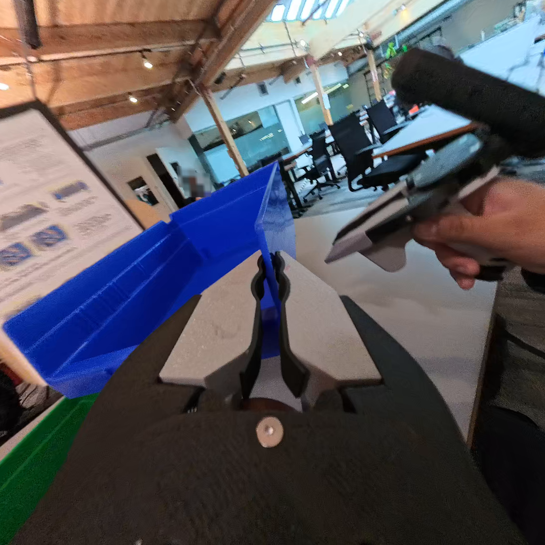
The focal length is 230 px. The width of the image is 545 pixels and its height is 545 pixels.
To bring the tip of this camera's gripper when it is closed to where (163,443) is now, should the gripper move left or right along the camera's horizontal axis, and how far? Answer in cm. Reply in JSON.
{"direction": "left", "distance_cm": 2.2}

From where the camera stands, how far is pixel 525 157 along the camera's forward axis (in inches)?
6.19

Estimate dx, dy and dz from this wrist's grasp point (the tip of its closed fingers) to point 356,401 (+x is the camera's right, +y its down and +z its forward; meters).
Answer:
(0.022, 0.048, -0.093)

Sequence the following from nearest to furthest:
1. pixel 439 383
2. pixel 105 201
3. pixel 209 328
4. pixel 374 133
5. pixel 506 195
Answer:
1. pixel 209 328
2. pixel 506 195
3. pixel 439 383
4. pixel 105 201
5. pixel 374 133

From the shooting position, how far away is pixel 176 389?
0.06 m

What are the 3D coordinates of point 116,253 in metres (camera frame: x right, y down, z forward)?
(-0.184, -0.022, 0.269)

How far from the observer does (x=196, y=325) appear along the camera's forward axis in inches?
3.18

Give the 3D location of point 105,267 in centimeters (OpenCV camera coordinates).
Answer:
(-18.3, -0.6, 25.1)

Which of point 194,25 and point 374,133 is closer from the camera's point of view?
point 374,133

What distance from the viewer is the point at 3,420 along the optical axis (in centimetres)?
149.7

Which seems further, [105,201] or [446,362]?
[105,201]

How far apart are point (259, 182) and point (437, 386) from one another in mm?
353

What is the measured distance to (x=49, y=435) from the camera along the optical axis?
34.7 centimetres

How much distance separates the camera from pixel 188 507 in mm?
40

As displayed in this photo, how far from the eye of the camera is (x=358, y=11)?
4936mm

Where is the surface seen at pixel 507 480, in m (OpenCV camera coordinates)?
(0.277, 0.245, 0.270)

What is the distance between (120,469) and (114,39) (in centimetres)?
520.4

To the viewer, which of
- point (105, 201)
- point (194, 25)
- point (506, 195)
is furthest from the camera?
point (194, 25)

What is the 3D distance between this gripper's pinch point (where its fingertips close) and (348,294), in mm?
333

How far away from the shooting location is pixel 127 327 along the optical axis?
0.25 metres

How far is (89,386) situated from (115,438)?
0.17 m

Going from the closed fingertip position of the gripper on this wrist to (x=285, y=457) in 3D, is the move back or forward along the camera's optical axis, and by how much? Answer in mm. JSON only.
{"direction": "back", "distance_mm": 107}

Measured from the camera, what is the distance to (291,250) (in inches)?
9.20

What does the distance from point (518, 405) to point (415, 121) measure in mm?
2253

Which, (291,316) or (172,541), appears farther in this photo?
(291,316)

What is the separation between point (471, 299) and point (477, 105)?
0.897 feet

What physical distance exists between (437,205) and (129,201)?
1.782 ft
